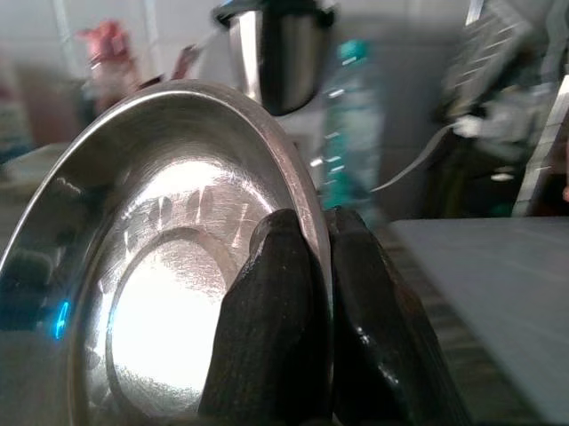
The spot at pixel (183, 262) to the spot at pixel (472, 365), how far in cm? -> Approx. 22.5 centimeters.
Who's closer to the camera, the spot at pixel (228, 269) or the spot at pixel (472, 365)? -> The spot at pixel (228, 269).
Distance to the spot at pixel (17, 321) exceeds distance to the spot at pixel (193, 361) by how much in cm? -> Approx. 2.4 centimeters.
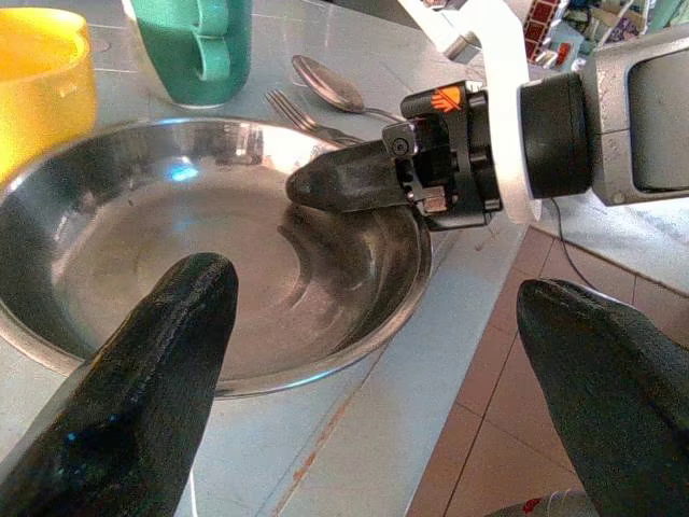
The spot at pixel (629, 359) to the spot at pixel (443, 175), how far in cm? -> Approx. 11.7 centimeters.
Who's closer to the camera, the spot at pixel (629, 359) or the spot at pixel (443, 175)? -> The spot at pixel (629, 359).
Distance to the spot at pixel (446, 27) exceeds distance to the spot at pixel (615, 462) by how much in cm? -> Approx. 8.3 centimeters.
